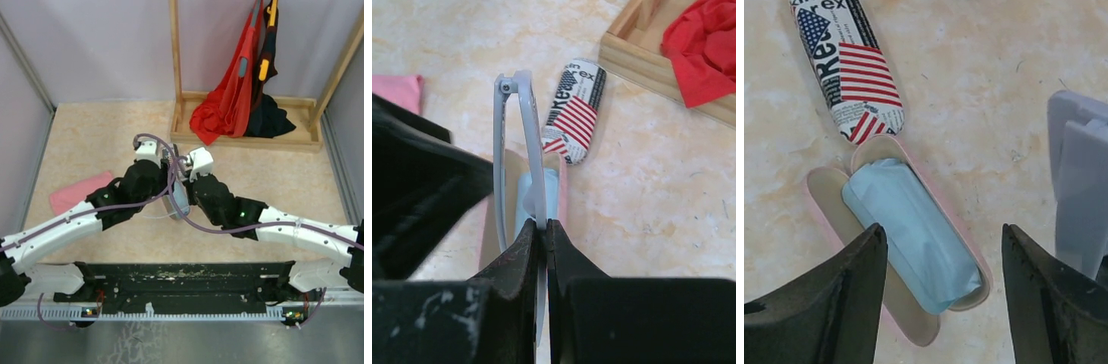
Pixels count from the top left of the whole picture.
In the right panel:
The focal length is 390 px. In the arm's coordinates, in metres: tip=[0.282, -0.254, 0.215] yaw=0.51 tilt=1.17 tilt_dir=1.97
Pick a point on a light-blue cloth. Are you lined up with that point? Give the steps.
Light-blue cloth: at (908, 229)
Spot straight below the gripper: (892, 270)
Error right in the picture ≈ 0.011 m
Error up in the picture ≈ 0.033 m
Picture right, in the arm's axes = (cos(yaw), sin(yaw)) = (cos(0.51), sin(0.51)) = (0.873, 0.488)
Picture up, in the arm's axes = (-sin(yaw), cos(yaw)) = (-0.488, 0.873)
Move = error right × picture right + error up × picture up = 0.011 × (0.873, 0.488) + 0.033 × (-0.488, 0.873) = (-0.007, 0.034) m
Goal = tip + move = (0.282, -0.254) + (-0.007, 0.034) = (0.275, -0.220) m
Length of the move = √((-0.007)² + 0.034²) = 0.035 m
Lined up (within 0.02 m)? 0.035 ≥ 0.02, so no
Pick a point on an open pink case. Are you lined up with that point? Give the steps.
Open pink case: at (823, 199)
Spot straight below the gripper: (892, 270)
Error right in the picture ≈ -0.057 m
Error up in the picture ≈ 0.049 m
Picture right, in the arm's axes = (cos(yaw), sin(yaw)) = (cos(0.51), sin(0.51)) = (0.873, 0.488)
Picture up, in the arm's axes = (-sin(yaw), cos(yaw)) = (-0.488, 0.873)
Move = error right × picture right + error up × picture up = -0.057 × (0.873, 0.488) + 0.049 × (-0.488, 0.873) = (-0.074, 0.015) m
Goal = tip + move = (0.282, -0.254) + (-0.074, 0.015) = (0.208, -0.239) m
Length of the move = √((-0.074)² + 0.015²) = 0.076 m
Lined up (within 0.02 m)? 0.076 ≥ 0.02, so no
